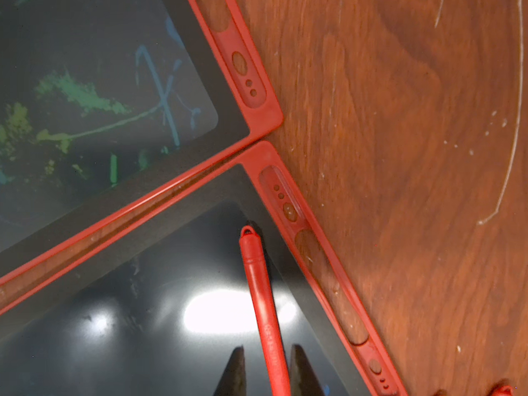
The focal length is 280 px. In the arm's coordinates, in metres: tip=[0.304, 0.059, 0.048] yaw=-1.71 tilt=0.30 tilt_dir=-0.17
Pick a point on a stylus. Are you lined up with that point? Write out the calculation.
Stylus: at (265, 304)
Where the gripper would land: (273, 311)
Error right in the image ~ -0.004 m
Error up in the image ~ 0.004 m
Image right, in the arm's axes = (cos(yaw), sin(yaw)) = (cos(-1.71), sin(-1.71)) = (-0.139, -0.990)
Image up, in the arm's axes = (-sin(yaw), cos(yaw)) = (0.990, -0.139)
Move = error right * image right + error up * image up = -0.004 * (-0.139, -0.990) + 0.004 * (0.990, -0.139) = (0.005, 0.003) m
New position = tip + move = (0.304, 0.059) + (0.005, 0.003) = (0.309, 0.062) m
Distance to move = sqrt(0.005**2 + 0.003**2) = 0.006 m
Lined up (within 0.02 m)? 0.006 < 0.02, so yes
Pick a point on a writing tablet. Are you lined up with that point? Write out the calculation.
Writing tablet: at (57, 371)
Where the gripper would land: (273, 311)
Error right in the image ~ -0.106 m
Error up in the image ~ -0.033 m
Image right, in the arm's axes = (cos(yaw), sin(yaw)) = (cos(-1.71), sin(-1.71)) = (-0.139, -0.990)
Image up, in the arm's axes = (-sin(yaw), cos(yaw)) = (0.990, -0.139)
Move = error right * image right + error up * image up = -0.106 * (-0.139, -0.990) + (-0.033) * (0.990, -0.139) = (-0.018, 0.110) m
New position = tip + move = (0.304, 0.059) + (-0.018, 0.110) = (0.286, 0.169) m
Distance to move = sqrt((-0.018)**2 + 0.110**2) = 0.111 m
Lined up (within 0.02 m)? 0.111 >= 0.02, so no
